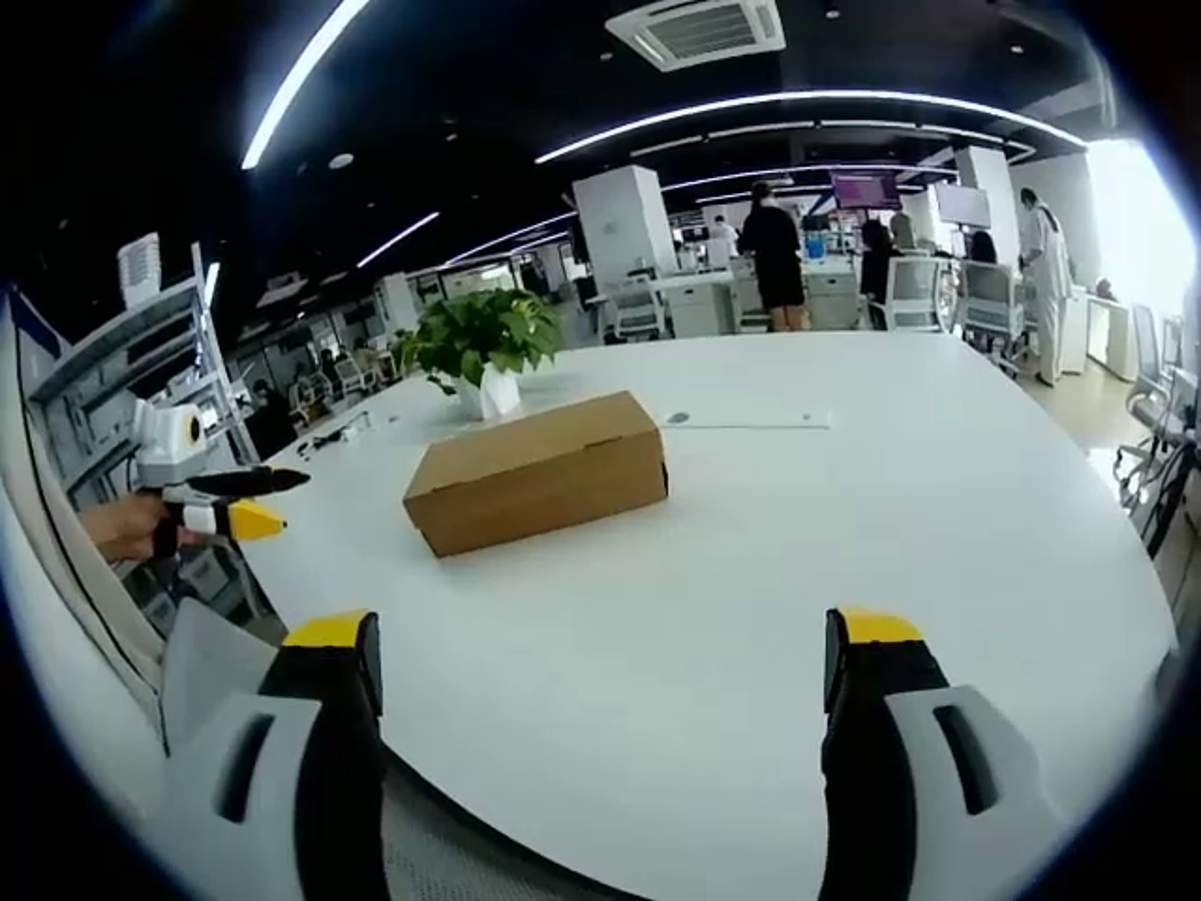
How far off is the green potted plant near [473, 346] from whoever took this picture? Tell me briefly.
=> About 779 mm.
